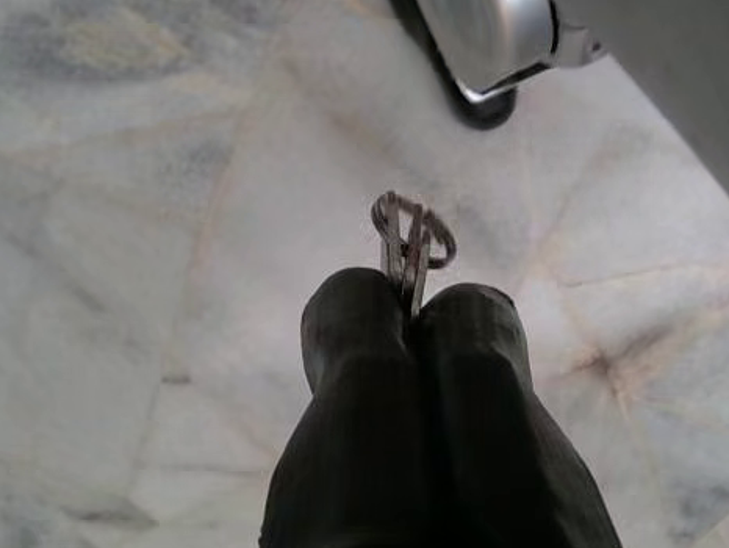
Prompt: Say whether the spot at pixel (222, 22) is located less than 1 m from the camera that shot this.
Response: Yes.

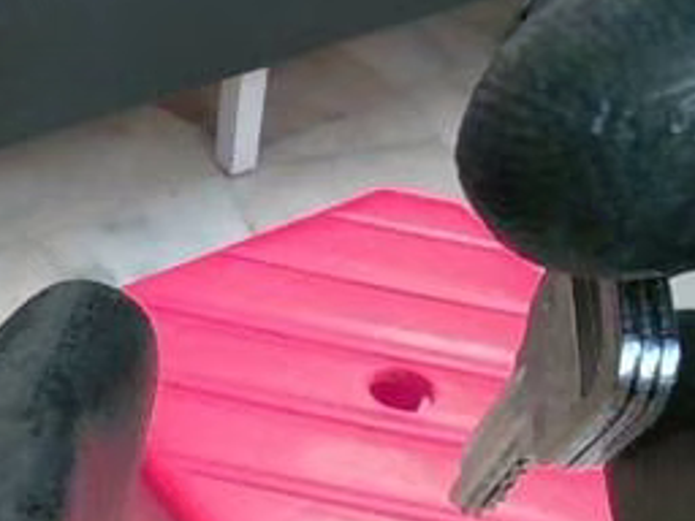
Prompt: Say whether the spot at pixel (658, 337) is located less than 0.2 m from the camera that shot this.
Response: Yes.

